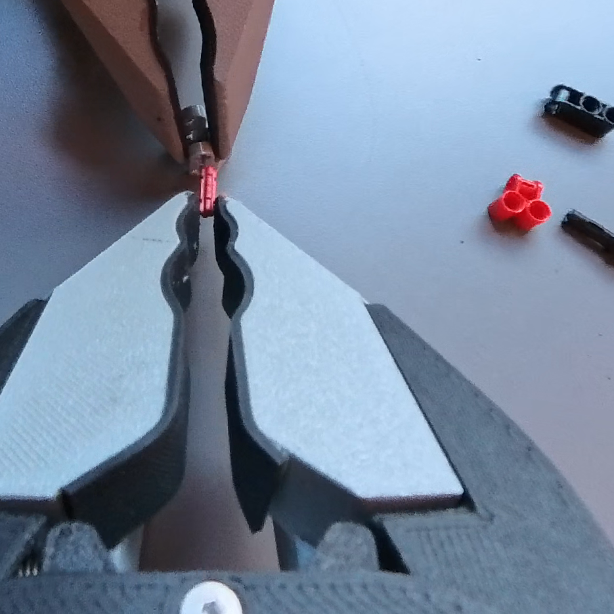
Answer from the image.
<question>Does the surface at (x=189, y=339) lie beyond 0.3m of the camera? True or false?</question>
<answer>false</answer>
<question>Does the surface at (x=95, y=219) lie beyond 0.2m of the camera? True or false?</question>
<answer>false</answer>
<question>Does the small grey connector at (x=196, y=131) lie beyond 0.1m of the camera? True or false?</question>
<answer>true</answer>
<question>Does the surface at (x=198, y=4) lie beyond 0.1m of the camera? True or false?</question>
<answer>true</answer>
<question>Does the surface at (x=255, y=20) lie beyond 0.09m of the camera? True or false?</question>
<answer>true</answer>
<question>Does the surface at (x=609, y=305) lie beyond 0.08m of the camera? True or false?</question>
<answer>true</answer>
